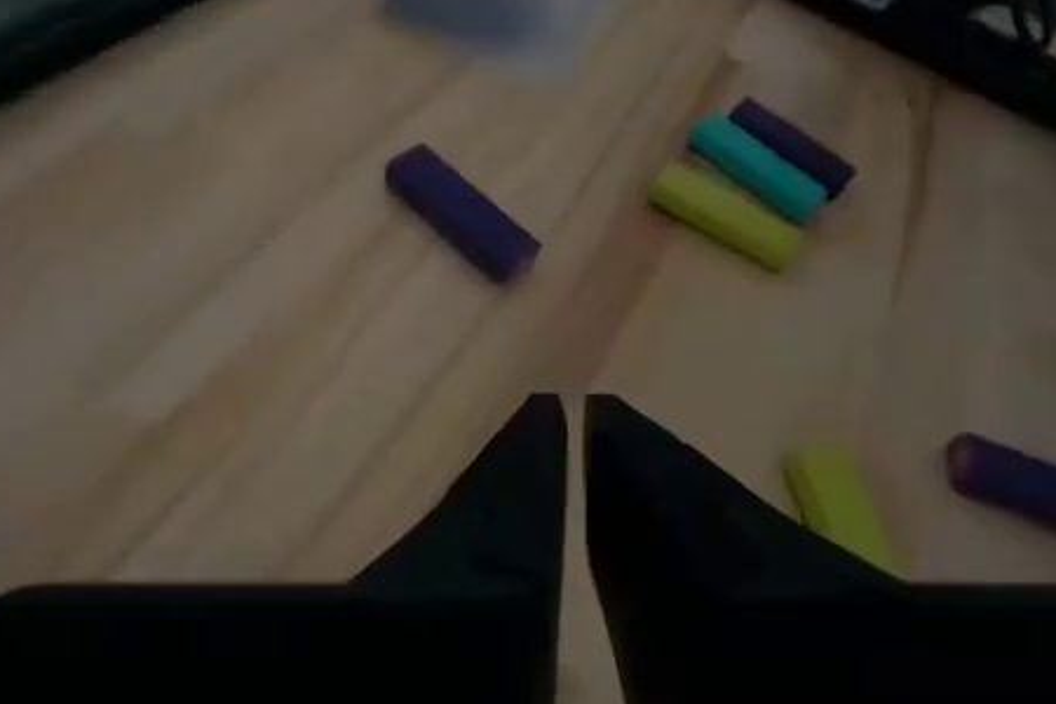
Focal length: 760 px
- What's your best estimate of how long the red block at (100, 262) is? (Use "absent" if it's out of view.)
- absent
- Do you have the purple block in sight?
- yes
